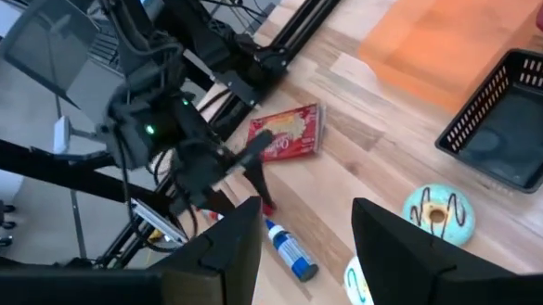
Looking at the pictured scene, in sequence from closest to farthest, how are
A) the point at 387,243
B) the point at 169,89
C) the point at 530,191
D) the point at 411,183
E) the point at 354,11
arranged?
the point at 387,243 → the point at 530,191 → the point at 169,89 → the point at 411,183 → the point at 354,11

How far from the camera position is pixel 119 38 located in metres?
0.401

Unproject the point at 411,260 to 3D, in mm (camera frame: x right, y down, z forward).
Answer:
(30, 24, 64)

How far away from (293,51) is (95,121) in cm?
72.5

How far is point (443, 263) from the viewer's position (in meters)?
0.059

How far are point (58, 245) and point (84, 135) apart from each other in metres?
1.744

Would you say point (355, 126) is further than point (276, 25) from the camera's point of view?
No

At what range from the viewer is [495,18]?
0.446 meters

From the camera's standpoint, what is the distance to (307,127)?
1.820ft

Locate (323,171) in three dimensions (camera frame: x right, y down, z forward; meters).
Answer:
(0.089, 0.034, 0.516)

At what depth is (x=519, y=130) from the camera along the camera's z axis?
1.222ft

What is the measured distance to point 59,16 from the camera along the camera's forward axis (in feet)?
5.076

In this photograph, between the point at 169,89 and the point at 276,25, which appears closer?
the point at 169,89

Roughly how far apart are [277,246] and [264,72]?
371 mm

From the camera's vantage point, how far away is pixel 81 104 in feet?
3.787

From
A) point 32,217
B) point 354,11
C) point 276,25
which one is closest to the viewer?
point 354,11

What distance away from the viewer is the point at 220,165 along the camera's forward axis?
0.390m

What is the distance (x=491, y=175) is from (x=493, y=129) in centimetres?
8.7

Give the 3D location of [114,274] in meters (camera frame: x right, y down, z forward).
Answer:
(-0.018, 0.014, 0.035)

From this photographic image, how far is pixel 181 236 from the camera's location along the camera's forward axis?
0.642 m

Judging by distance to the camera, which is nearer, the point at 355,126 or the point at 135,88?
the point at 135,88

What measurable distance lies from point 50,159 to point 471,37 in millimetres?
708

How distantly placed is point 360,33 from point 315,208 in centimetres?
35.3
